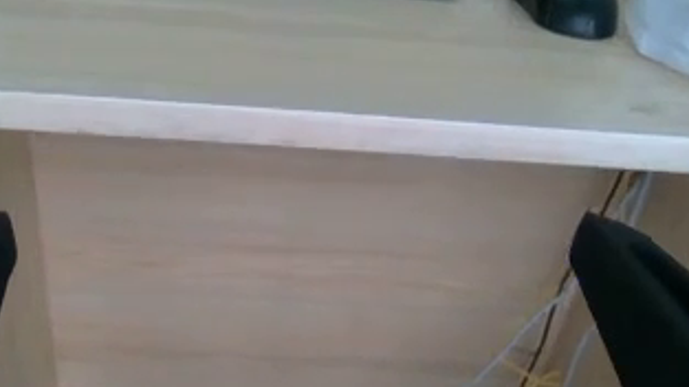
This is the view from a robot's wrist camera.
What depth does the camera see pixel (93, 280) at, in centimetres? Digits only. 83.1
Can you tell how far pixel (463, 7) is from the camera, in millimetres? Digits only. 464
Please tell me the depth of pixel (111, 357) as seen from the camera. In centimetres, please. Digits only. 90.3
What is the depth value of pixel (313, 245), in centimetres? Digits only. 85.2
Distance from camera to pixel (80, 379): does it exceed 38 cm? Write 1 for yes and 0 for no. 1
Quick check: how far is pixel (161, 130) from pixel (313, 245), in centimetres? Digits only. 54.5
